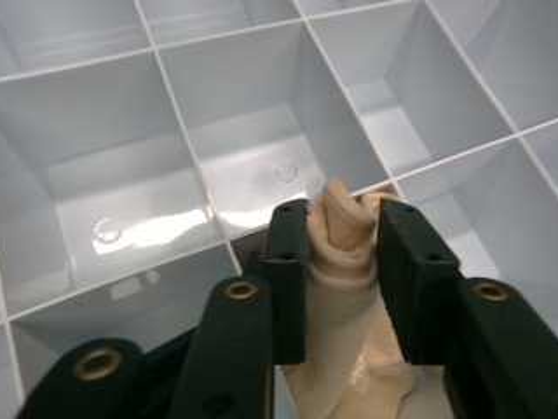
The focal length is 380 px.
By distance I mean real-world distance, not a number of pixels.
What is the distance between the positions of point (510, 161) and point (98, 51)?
20.9 centimetres

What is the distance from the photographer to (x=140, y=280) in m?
0.118

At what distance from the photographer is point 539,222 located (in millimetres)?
148

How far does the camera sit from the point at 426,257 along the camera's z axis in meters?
0.074

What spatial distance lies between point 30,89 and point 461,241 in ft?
0.635

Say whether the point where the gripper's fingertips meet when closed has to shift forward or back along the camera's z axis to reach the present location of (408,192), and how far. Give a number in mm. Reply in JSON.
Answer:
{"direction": "forward", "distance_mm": 45}

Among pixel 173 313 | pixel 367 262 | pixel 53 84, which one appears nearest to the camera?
pixel 367 262

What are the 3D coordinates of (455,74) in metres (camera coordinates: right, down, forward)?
(0.081, -0.062, 0.166)

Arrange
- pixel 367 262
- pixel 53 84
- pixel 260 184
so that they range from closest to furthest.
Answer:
1. pixel 367 262
2. pixel 53 84
3. pixel 260 184

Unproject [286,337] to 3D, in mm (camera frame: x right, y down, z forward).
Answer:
(2, 26, 78)

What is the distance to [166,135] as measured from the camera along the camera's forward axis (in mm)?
190

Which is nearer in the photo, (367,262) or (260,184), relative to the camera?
(367,262)

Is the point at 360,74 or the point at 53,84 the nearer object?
the point at 53,84

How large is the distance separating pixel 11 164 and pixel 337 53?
0.473 feet

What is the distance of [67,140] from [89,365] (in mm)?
137

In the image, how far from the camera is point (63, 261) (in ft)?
0.525

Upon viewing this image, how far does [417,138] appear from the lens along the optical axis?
0.672 feet

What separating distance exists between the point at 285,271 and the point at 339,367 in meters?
0.049

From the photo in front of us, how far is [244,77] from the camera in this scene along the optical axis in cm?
17.4

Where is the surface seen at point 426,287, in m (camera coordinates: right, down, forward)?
(0.029, 0.015, 0.072)

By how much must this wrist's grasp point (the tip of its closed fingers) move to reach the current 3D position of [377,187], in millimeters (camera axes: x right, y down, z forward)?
(14, -15, 10)

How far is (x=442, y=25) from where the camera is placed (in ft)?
0.543

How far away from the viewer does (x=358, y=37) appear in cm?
17.8

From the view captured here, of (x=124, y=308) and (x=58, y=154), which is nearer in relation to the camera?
(x=124, y=308)

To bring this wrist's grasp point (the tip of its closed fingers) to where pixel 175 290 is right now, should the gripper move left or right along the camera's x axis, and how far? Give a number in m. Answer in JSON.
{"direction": "left", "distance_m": 0.057}

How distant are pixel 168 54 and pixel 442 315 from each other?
0.131 m

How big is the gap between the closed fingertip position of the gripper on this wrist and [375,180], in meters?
0.040
